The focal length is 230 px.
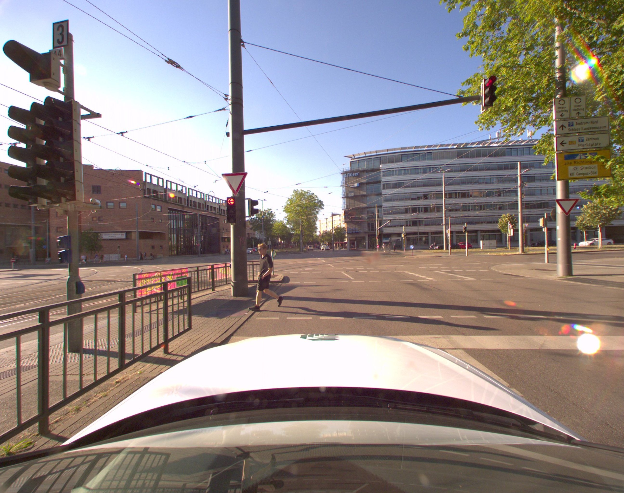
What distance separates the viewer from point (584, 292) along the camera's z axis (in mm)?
7203

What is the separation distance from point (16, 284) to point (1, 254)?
210 feet

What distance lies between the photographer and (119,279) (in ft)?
45.1

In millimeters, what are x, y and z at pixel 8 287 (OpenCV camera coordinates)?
(-15968, 2151, 12123)

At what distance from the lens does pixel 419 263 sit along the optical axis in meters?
18.1

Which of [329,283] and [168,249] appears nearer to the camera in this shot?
[329,283]

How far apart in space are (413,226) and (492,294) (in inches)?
2182

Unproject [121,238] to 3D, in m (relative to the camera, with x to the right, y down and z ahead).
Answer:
(-43.89, -1.37, 52.68)

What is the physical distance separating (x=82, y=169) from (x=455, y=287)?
32.3 feet

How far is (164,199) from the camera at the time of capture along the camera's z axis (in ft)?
200

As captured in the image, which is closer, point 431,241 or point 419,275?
point 419,275

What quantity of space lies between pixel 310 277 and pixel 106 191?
63402mm

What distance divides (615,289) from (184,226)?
73.7 m

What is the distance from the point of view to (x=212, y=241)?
75199mm

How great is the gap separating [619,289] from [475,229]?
58129 millimetres

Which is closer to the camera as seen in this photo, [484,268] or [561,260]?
[484,268]

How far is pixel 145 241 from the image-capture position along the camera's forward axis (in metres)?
54.0

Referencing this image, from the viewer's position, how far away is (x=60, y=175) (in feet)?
10.4

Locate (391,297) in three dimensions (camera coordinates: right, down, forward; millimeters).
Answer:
(2178, 1505, 6804)

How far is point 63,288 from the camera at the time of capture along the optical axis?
1086 centimetres

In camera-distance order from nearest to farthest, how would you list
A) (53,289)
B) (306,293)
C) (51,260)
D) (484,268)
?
(306,293) → (53,289) → (484,268) → (51,260)

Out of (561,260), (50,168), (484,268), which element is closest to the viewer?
(50,168)

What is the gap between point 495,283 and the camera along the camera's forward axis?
887 cm
